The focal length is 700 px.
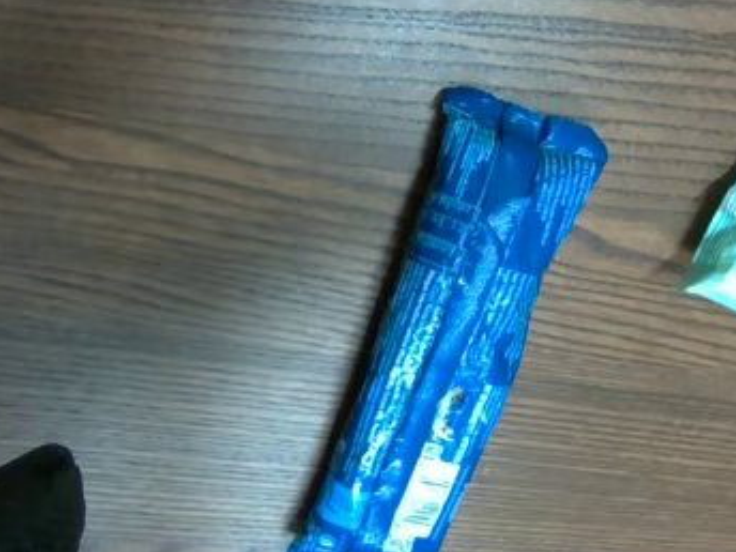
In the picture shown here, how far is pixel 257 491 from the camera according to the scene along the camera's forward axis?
0.943 ft

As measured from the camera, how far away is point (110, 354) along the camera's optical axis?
0.260 m

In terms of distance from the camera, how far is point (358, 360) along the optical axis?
0.273 m

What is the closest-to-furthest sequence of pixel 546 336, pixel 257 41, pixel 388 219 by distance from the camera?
pixel 257 41
pixel 388 219
pixel 546 336

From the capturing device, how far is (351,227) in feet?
0.833

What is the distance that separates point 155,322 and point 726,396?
24.6 centimetres

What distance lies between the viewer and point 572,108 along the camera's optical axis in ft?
0.815

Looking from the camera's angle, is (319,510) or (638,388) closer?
(319,510)

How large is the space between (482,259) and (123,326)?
0.129 m

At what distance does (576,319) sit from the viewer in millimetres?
279

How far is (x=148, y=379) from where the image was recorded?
26.5cm

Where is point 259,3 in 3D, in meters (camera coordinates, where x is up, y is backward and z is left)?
(0.088, -0.224, 0.034)

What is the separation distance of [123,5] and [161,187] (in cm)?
5.9

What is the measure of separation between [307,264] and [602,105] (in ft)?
0.407

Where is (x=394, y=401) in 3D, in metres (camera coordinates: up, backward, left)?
(-0.045, -0.254, -0.010)

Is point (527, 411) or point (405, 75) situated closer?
point (405, 75)

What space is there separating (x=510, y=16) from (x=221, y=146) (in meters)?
0.109

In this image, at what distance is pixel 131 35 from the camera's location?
223 millimetres

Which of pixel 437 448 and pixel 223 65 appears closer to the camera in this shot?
pixel 223 65

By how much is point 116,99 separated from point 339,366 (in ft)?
0.404

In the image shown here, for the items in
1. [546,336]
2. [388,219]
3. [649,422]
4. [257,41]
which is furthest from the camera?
[649,422]

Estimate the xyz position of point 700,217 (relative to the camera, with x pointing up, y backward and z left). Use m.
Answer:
(0.024, -0.271, -0.136)

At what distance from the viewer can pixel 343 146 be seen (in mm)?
243
